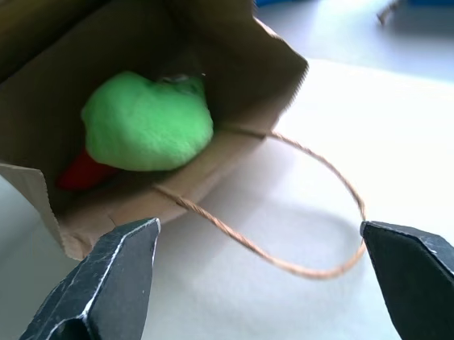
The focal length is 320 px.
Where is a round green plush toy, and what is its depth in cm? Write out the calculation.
Pixel: (147, 122)
Opposite edges: (82, 121), (212, 121)
Apparent span = 212 - 82 = 130 px
True span ≈ 8.5 cm
Distance = focal length * true span / apparent span = 320 * 8.5 / 130 = 20.9 cm
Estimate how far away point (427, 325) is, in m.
0.071
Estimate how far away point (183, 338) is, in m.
0.177
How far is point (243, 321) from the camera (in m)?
0.170
